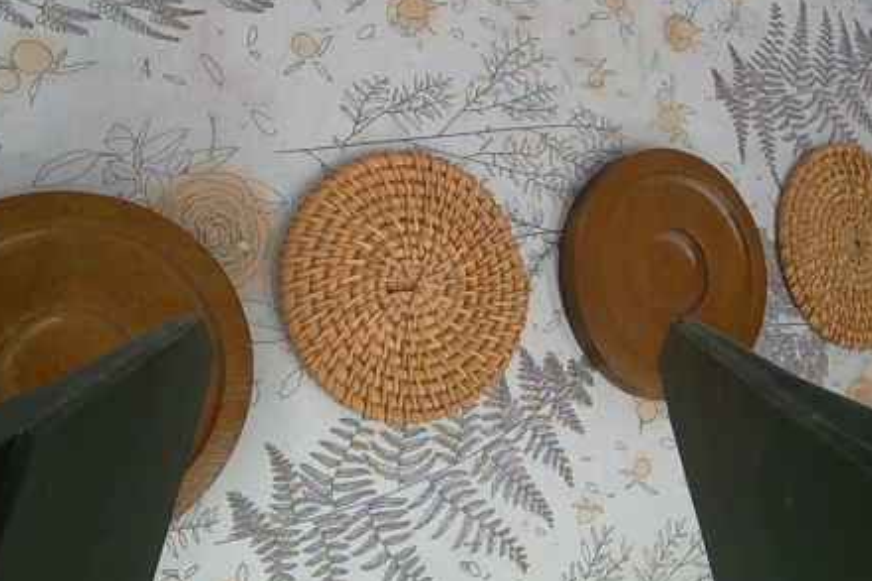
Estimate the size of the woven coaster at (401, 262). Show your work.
True size ≈ 9.6 cm
Edge pixels: (357, 163), (447, 413)
Apparent size = sqrt((447 - 357)^2 + (413 - 163)^2) = 266 px
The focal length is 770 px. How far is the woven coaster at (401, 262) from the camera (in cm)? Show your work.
Depth = focal length * true size / apparent size = 770 * 9.6 / 266 = 27.8 cm
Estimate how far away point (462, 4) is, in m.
0.313
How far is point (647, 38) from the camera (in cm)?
35.6
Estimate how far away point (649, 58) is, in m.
0.355
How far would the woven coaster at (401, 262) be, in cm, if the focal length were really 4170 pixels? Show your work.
Depth = focal length * true size / apparent size = 4170 * 9.6 / 266 = 150.5 cm
